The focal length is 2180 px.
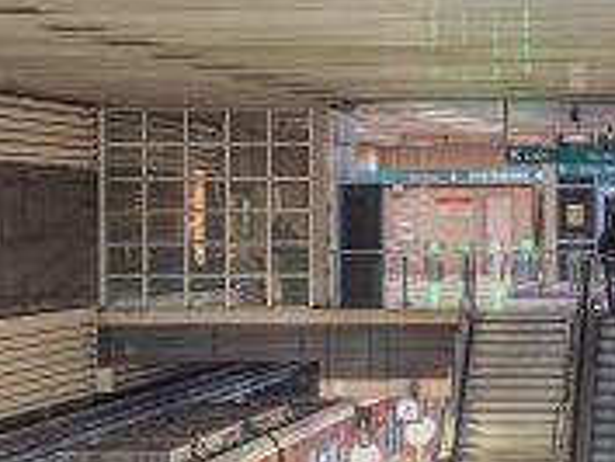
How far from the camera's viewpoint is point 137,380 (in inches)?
1132

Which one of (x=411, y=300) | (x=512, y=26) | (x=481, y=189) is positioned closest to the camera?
(x=512, y=26)

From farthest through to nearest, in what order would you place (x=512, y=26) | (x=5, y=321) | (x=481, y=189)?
(x=481, y=189) → (x=5, y=321) → (x=512, y=26)

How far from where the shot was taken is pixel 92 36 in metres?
16.7

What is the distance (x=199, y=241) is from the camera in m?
28.5

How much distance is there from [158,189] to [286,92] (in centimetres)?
360

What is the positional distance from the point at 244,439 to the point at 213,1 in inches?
368

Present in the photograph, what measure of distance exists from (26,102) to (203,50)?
282 inches

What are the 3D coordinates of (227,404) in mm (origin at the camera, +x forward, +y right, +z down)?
(25714, -931, 2034)

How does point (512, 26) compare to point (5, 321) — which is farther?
point (5, 321)

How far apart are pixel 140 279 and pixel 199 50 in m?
9.58

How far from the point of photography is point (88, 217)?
27.6m

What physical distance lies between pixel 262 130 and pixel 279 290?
2235 millimetres

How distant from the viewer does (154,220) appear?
28.1 m

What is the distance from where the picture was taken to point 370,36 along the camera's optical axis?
17.0m

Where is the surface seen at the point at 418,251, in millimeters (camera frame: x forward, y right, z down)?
(28453, 1444, 269)

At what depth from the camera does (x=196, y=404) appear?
27468mm

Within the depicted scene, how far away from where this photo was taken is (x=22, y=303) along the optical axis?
24.7 metres

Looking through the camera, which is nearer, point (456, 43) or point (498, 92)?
point (456, 43)

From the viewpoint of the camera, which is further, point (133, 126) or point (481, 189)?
point (481, 189)

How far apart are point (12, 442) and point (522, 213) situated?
23.7 metres

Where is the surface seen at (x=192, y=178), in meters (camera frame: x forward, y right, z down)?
(28.63, -1.47, -0.67)

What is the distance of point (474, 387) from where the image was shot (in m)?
26.3
